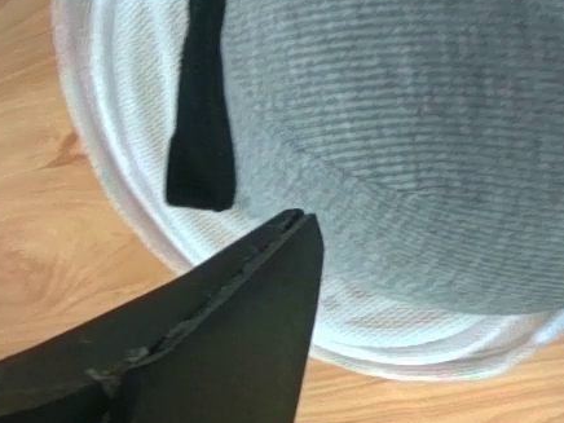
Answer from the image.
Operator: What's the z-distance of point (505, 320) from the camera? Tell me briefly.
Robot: I'd say 21.9 centimetres.
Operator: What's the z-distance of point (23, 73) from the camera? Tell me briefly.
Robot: I'd say 32.4 centimetres.
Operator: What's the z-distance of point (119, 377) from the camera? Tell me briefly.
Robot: I'd say 8.4 centimetres.
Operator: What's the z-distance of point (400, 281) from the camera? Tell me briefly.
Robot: I'd say 20.5 centimetres.
